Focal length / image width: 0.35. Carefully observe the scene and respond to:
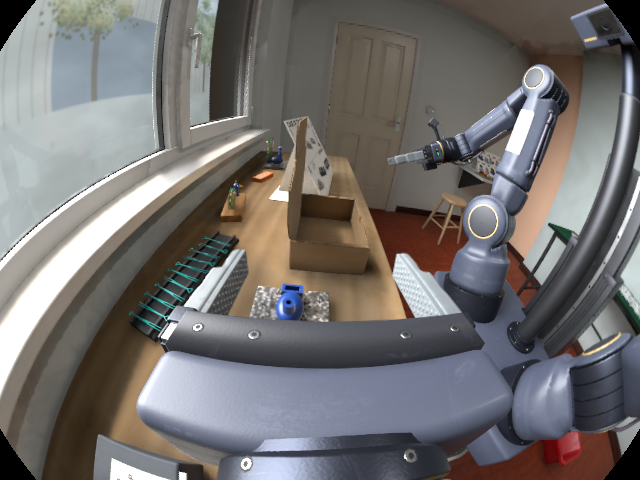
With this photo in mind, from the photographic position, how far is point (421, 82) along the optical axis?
1707mm

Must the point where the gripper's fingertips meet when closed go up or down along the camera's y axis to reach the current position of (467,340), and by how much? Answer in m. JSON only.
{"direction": "down", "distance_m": 0.018}

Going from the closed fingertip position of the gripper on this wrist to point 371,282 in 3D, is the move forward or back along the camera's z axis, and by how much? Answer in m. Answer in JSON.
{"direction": "forward", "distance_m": 0.290}

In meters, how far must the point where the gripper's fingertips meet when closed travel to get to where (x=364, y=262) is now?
0.299

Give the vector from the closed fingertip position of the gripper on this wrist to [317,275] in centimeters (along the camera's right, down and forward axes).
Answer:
(-0.7, 5.5, 29.3)

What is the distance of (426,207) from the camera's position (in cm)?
250.6

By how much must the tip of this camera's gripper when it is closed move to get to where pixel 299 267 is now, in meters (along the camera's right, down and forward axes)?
(-0.044, 0.039, 0.294)

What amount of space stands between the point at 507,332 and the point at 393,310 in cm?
28.3

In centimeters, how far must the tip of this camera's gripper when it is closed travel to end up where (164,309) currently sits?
33.2

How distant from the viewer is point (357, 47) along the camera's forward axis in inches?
61.39

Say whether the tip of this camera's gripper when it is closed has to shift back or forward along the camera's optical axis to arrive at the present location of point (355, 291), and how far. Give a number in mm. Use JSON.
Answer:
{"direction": "forward", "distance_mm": 264}

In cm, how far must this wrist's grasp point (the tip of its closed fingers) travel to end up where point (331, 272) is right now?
30.6

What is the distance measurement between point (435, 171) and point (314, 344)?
2678 millimetres

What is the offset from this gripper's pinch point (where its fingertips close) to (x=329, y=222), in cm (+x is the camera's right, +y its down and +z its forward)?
(2.6, -6.8, 47.5)

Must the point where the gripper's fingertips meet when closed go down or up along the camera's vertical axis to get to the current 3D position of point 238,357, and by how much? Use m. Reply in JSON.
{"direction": "down", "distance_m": 0.017}

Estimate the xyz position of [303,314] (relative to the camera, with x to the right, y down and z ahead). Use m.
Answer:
(-0.027, 0.121, 0.351)

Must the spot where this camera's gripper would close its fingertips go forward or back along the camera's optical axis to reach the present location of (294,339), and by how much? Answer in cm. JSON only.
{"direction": "back", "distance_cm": 9.7}

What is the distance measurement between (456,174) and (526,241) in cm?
119.8

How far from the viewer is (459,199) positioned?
6.433ft

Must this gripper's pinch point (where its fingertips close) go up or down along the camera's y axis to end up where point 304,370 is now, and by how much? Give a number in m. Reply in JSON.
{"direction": "down", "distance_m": 0.018}
